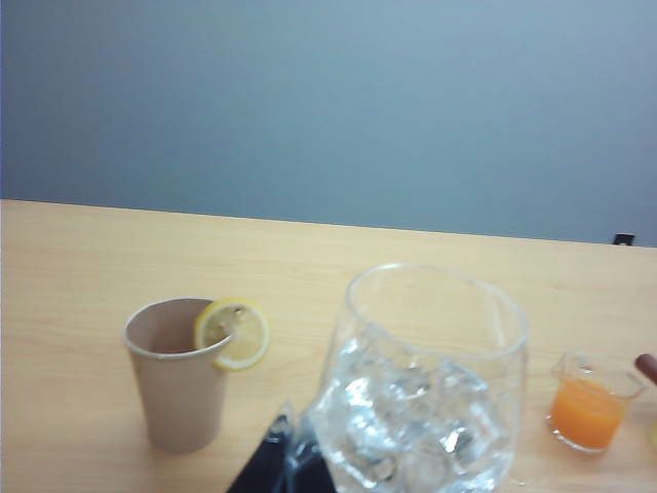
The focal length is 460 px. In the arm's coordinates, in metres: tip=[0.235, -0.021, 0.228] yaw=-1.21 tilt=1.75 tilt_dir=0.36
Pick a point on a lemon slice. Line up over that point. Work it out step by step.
Lemon slice: pixel (236, 317)
Going straight down, the gripper lands: below the image
Gap right in the image ≈ -0.054 m
Gap up in the image ≈ 0.210 m
Image right, in the arm's axes = (cos(yaw), sin(yaw)) = (cos(-1.21), sin(-1.21)) = (0.353, -0.936)
Image up, in the arm's axes = (-sin(yaw), cos(yaw)) = (0.936, 0.353)
Move = gap right × image right + gap up × image up = -0.054 × (0.353, -0.936) + 0.210 × (0.936, 0.353) = (0.177, 0.125) m
New position = tip + move = (0.235, -0.021) + (0.177, 0.125) = (0.412, 0.104) m
Distance to move = √(0.177² + 0.125²) = 0.217 m
Lined up to begin with (within 0.02 m)? 0.217 ≥ 0.02, so no
